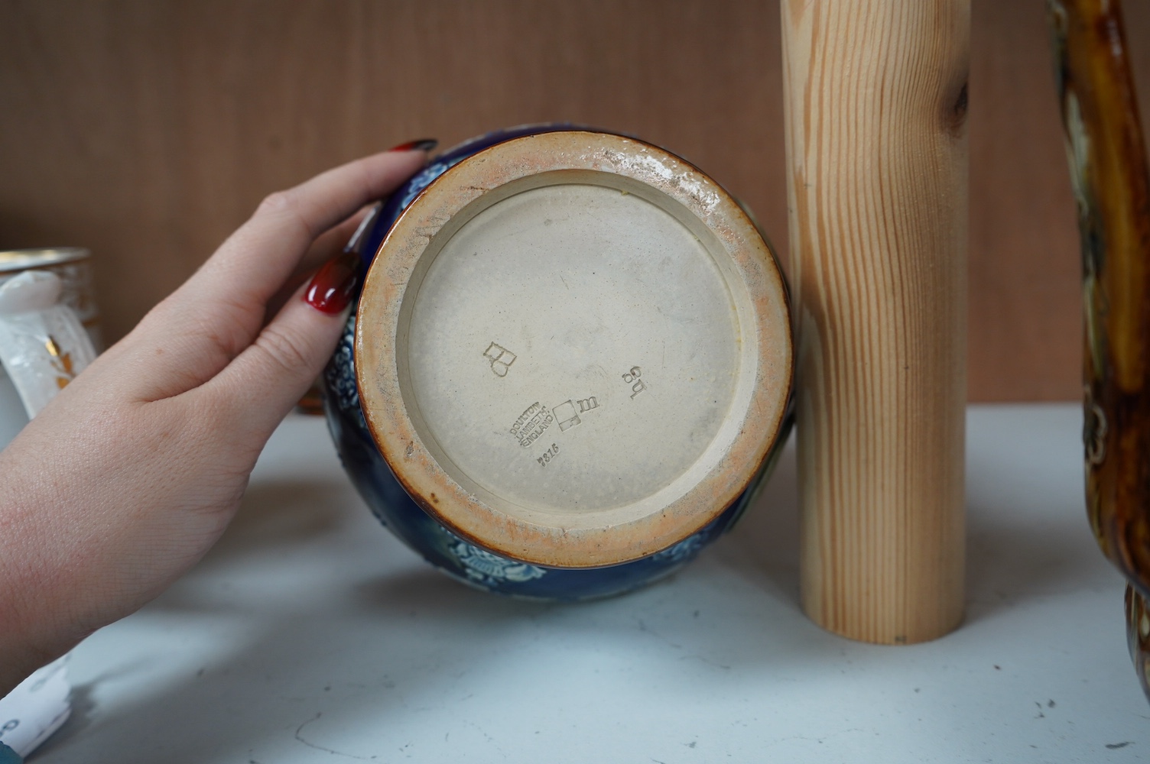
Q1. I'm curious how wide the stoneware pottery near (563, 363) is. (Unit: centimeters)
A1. roughly 12.8 cm

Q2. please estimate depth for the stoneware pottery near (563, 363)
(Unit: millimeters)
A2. roughly 311 mm

